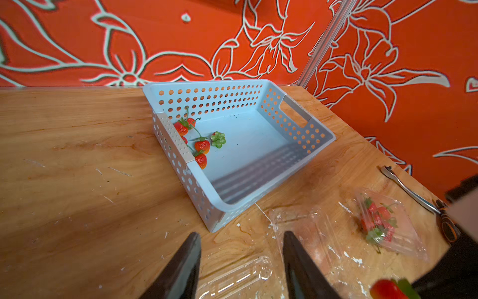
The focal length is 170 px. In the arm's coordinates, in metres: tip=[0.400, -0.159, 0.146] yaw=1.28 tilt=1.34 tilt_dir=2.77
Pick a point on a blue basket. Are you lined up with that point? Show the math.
Blue basket: pixel (297, 126)
Where the gripper would land if lowered vertically: (203, 289)
Gap right in the picture ≈ 0.157 m
Gap up in the picture ≈ 0.273 m
Picture right, in the arm's axes = (cos(yaw), sin(yaw)) = (cos(1.28), sin(1.28)) = (0.287, 0.958)
Picture up, in the arm's axes = (-sin(yaw), cos(yaw)) = (-0.958, 0.287)
Move = gap right × picture right + gap up × picture up = 0.157 × (0.287, 0.958) + 0.273 × (-0.958, 0.287) = (-0.216, 0.229) m
Goal = tip + move = (0.400, -0.159) + (-0.216, 0.229) = (0.184, 0.070) m
Distance to move = √((-0.216)² + 0.229²) = 0.315 m
Lined up (within 0.02 m)? 0.315 ≥ 0.02, so no
